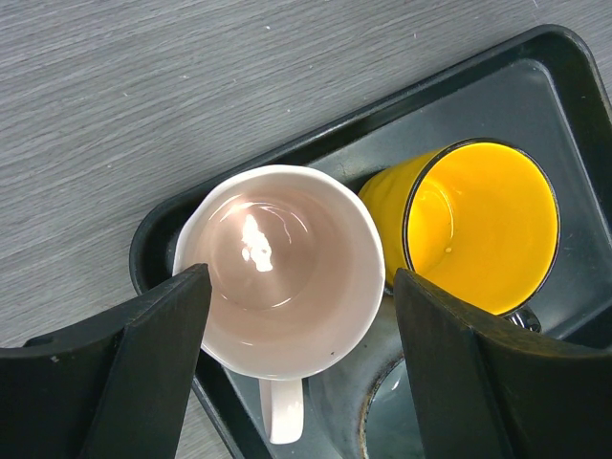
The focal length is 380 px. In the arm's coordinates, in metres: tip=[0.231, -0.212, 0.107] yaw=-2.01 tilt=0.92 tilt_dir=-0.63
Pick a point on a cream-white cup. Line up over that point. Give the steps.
Cream-white cup: at (288, 241)
Going straight down, the gripper lands at: (268, 260)
Gap right in the image ≈ 0.012 m
Gap up in the image ≈ 0.012 m
Image right, in the arm's axes = (cos(yaw), sin(yaw)) = (cos(-2.01), sin(-2.01)) = (-0.425, -0.905)
Image up, in the arm's axes = (-sin(yaw), cos(yaw)) = (0.905, -0.425)
Move = gap right · image right + gap up · image up = 0.012 · (-0.425, -0.905) + 0.012 · (0.905, -0.425) = (0.006, -0.016) m
New position = tip + move = (0.231, -0.212) + (0.006, -0.016) = (0.237, -0.228) m
Distance to move = √(0.006² + (-0.016)²) = 0.017 m
Lined up to begin with (within 0.02 m)? 0.017 < 0.02, so yes
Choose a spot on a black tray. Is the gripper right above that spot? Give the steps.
Black tray: at (532, 93)
Going straight down, the gripper lands at: (268, 260)
Gap right in the image ≈ 0.199 m
Gap up in the image ≈ 0.127 m
Image right, in the arm's axes = (cos(yaw), sin(yaw)) = (cos(-2.01), sin(-2.01)) = (-0.425, -0.905)
Image up, in the arm's axes = (-sin(yaw), cos(yaw)) = (0.905, -0.425)
Move = gap right · image right + gap up · image up = 0.199 · (-0.425, -0.905) + 0.127 · (0.905, -0.425) = (0.030, -0.234) m
New position = tip + move = (0.231, -0.212) + (0.030, -0.234) = (0.261, -0.446) m
Distance to move = √(0.030² + (-0.234)²) = 0.236 m
Lined up (within 0.02 m)? 0.236 ≥ 0.02, so no
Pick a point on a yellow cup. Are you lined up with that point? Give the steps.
Yellow cup: at (464, 212)
Going straight down, the gripper lands at: (268, 260)
Gap right in the image ≈ 0.128 m
Gap up in the image ≈ 0.033 m
Image right, in the arm's axes = (cos(yaw), sin(yaw)) = (cos(-2.01), sin(-2.01)) = (-0.425, -0.905)
Image up, in the arm's axes = (-sin(yaw), cos(yaw)) = (0.905, -0.425)
Move = gap right · image right + gap up · image up = 0.128 · (-0.425, -0.905) + 0.033 · (0.905, -0.425) = (-0.025, -0.130) m
New position = tip + move = (0.231, -0.212) + (-0.025, -0.130) = (0.206, -0.342) m
Distance to move = √((-0.025)² + (-0.130)²) = 0.132 m
Lined up (within 0.02 m)? 0.132 ≥ 0.02, so no
